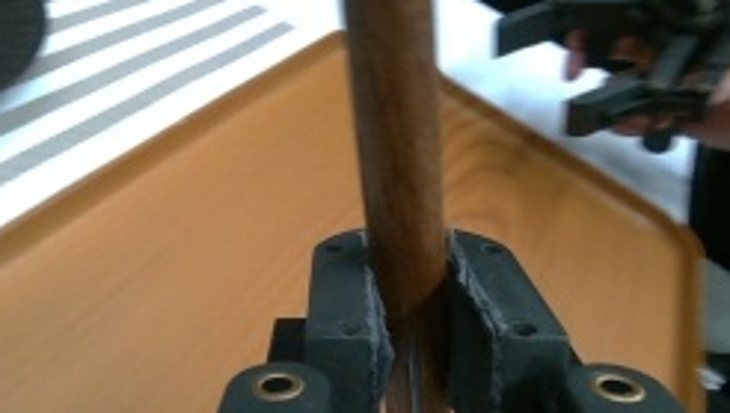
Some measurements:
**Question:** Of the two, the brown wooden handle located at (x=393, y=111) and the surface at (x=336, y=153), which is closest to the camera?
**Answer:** The brown wooden handle located at (x=393, y=111) is closest.

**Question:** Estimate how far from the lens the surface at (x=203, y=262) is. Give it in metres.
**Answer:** 0.253 metres or so.

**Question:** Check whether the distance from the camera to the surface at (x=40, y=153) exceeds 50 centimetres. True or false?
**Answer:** False

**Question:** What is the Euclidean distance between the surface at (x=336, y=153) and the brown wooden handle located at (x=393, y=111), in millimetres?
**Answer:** About 263 millimetres.

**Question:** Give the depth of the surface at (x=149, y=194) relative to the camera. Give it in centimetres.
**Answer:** I'd estimate 26.8 centimetres.

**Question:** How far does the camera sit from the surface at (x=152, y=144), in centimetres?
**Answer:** Estimated at 28.0 centimetres.

